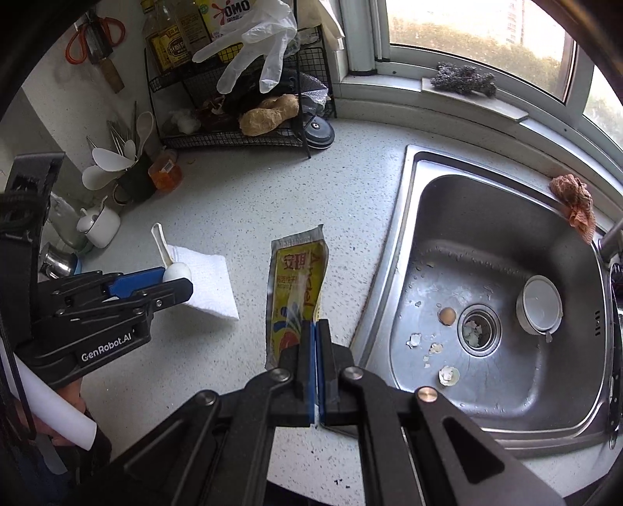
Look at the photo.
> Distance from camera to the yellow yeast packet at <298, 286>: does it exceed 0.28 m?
No.
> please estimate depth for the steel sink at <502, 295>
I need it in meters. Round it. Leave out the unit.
0.37
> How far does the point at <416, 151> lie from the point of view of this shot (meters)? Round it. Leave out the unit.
0.32
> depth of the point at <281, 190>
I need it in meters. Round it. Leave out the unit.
0.32
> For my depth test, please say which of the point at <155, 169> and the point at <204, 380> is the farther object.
point at <155, 169>
